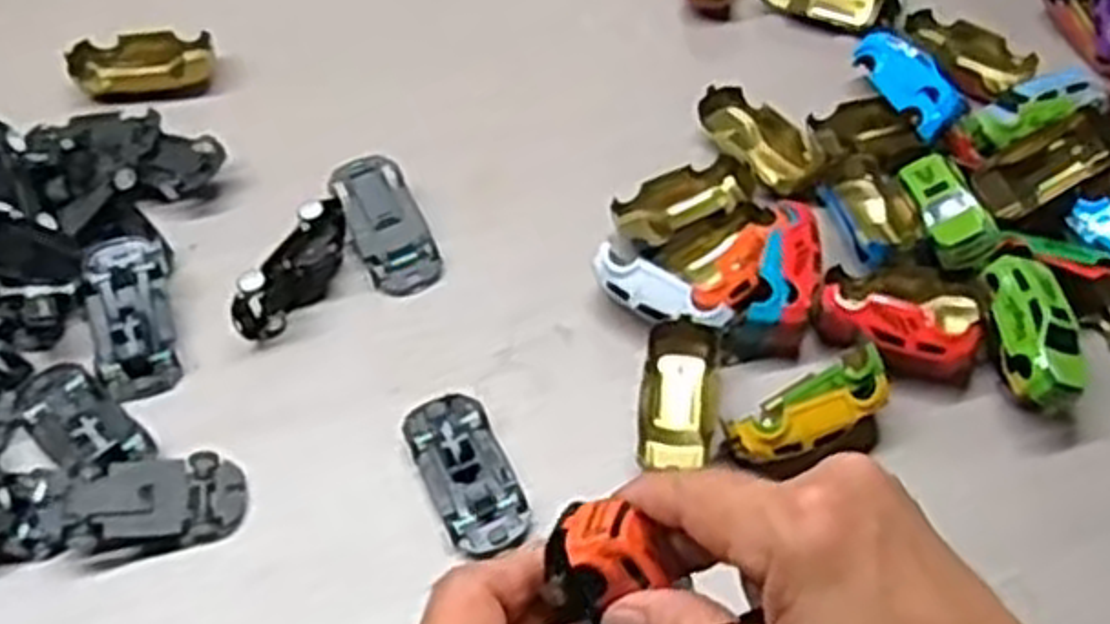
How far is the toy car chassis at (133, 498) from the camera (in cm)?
42.9
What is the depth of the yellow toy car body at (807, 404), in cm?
44.9
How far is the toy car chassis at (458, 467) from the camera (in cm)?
44.2
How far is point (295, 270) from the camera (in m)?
0.482
